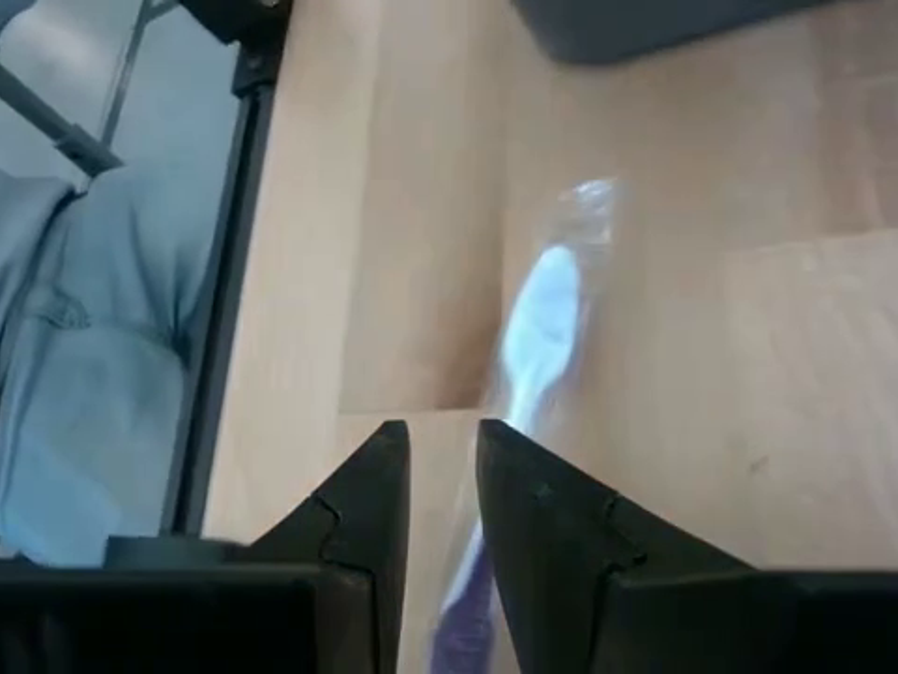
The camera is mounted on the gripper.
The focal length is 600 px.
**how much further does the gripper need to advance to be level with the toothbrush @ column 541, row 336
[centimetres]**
3.5 centimetres

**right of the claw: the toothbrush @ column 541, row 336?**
Yes

